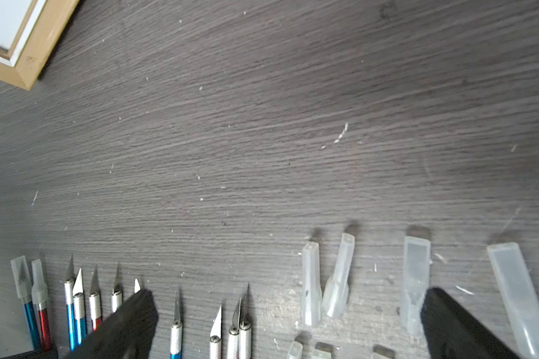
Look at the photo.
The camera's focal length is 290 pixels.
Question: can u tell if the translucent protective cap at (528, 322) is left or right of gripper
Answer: Right!

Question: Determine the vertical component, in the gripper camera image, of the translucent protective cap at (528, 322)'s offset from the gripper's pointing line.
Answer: Just 34 mm down.

